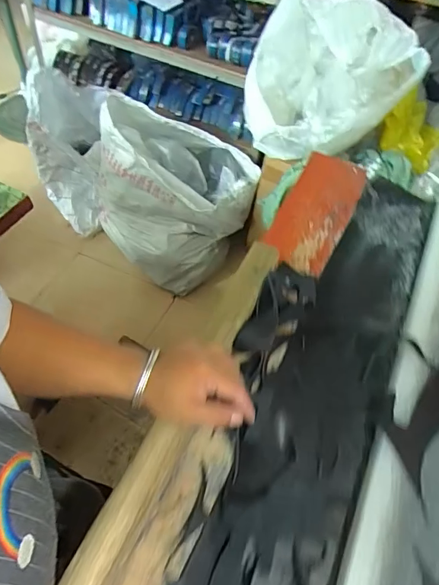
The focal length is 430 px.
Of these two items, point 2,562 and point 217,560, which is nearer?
point 2,562

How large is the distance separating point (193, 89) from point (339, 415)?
146.8 centimetres

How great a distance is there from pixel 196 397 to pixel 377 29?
1.239 meters

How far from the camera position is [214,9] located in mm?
1412

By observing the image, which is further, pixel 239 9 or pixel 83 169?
pixel 83 169

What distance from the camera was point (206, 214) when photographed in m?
1.630

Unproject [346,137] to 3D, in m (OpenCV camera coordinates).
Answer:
(0.406, -0.495, 1.371)

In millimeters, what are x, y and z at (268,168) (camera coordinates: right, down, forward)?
(180, -456, 1582)

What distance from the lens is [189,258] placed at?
5.654 ft

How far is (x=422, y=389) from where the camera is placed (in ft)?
1.725

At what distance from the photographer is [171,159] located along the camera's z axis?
5.294 feet

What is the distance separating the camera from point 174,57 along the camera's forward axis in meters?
1.401

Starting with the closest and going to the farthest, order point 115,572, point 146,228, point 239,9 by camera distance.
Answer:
point 115,572 < point 239,9 < point 146,228

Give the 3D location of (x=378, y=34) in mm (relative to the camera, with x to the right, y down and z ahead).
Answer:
(452, -734, 1221)

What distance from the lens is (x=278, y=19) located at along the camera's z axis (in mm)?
1120

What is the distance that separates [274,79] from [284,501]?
1121mm

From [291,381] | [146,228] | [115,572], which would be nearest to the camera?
[115,572]

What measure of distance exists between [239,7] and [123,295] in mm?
1133

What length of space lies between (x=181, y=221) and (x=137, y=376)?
4.159 ft

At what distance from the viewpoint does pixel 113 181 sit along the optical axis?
5.145 ft

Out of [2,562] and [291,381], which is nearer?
[2,562]

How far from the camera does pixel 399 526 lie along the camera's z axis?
0.434 m

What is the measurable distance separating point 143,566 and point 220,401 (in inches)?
6.70
